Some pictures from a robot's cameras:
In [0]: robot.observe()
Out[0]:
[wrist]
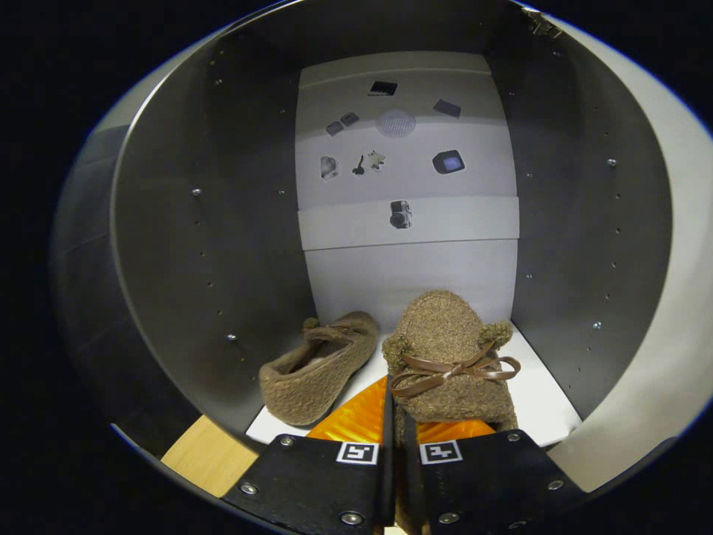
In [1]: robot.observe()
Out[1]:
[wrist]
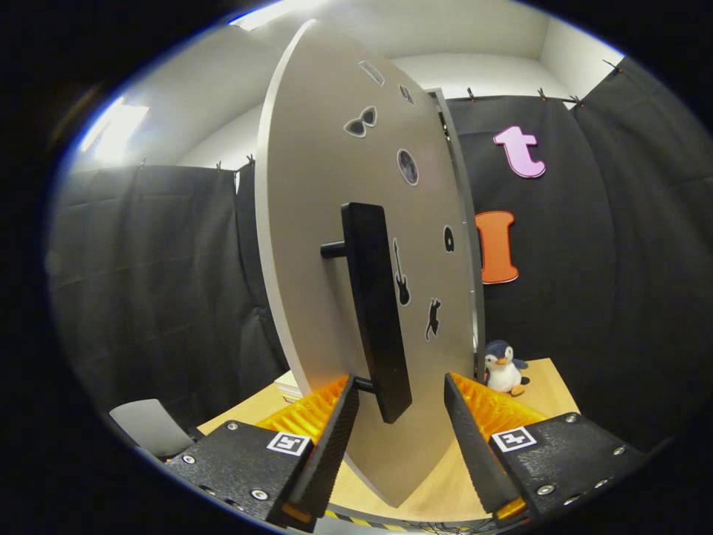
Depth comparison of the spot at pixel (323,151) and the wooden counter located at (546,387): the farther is the wooden counter located at (546,387).
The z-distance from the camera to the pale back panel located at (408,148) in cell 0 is 32 cm.
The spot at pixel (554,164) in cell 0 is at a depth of 17 cm.
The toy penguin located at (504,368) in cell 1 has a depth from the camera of 58 cm.
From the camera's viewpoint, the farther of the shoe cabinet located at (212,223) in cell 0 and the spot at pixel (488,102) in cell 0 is the spot at pixel (488,102) in cell 0.
